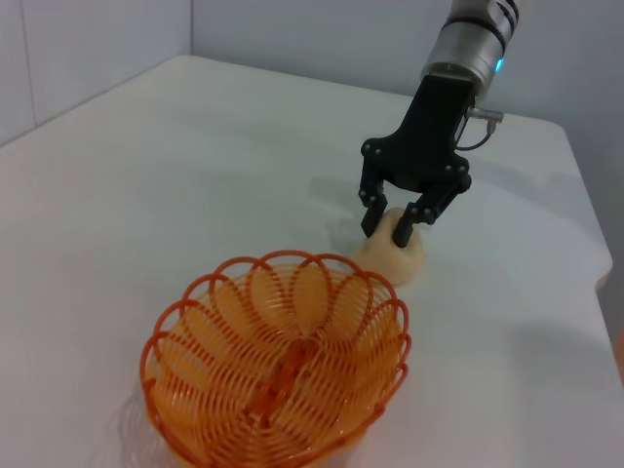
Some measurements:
The segment joining the pastry located at (399, 258) and the spot at (377, 442) has a length of 16.1 cm.
The segment joining the spot at (423, 107) and the spot at (201, 88) has a length of 42.1 cm.
The segment joining the spot at (381, 146) and the spot at (523, 117) has a length of 48.1 cm.
The segment joining the spot at (457, 340) and the spot at (252, 102) has a length of 46.6 cm.
The camera sees the pastry located at (399, 258) at a depth of 46.3 cm.
In this image, the depth of the spot at (523, 117) is roughly 85.7 cm.
The camera sees the spot at (381, 146) at a depth of 46.1 cm.
